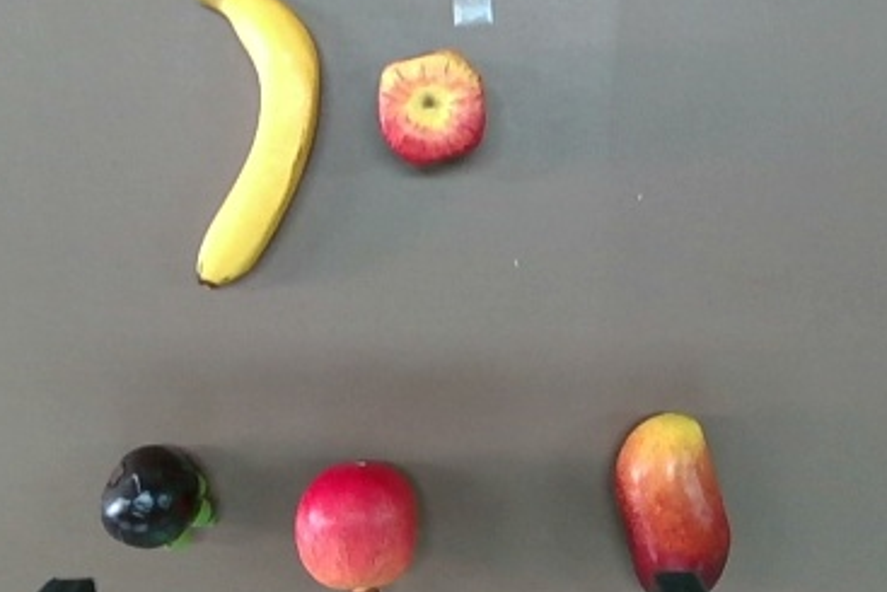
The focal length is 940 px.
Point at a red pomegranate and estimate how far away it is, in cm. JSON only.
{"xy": [354, 523], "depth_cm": 55.0}
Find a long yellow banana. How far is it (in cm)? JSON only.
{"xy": [279, 44], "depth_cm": 56.3}
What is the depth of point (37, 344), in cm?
61.6
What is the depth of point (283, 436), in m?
0.62
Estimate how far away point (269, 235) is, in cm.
58.9
